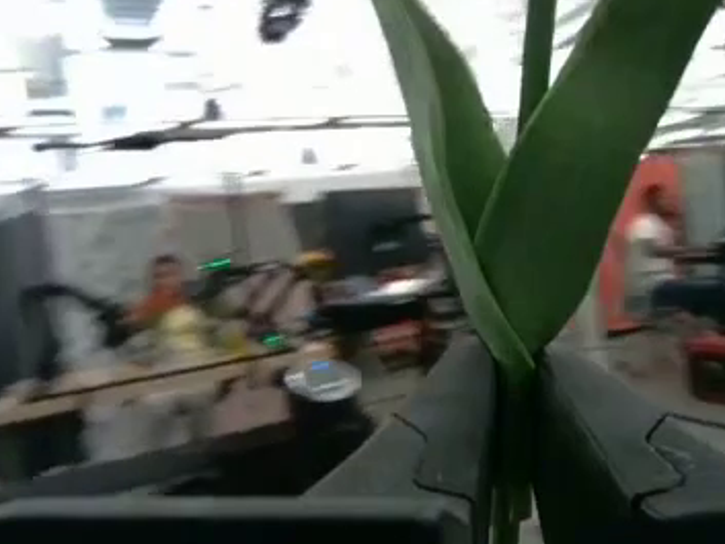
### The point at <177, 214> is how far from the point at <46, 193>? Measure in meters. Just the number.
0.76

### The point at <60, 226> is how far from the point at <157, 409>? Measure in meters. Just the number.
1.68

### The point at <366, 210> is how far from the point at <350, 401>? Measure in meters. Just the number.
2.19

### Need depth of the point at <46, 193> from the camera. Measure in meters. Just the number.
4.28

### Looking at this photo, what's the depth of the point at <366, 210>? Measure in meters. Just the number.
3.38

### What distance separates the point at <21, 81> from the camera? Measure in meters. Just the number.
4.25

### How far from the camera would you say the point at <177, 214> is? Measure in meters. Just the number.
4.37

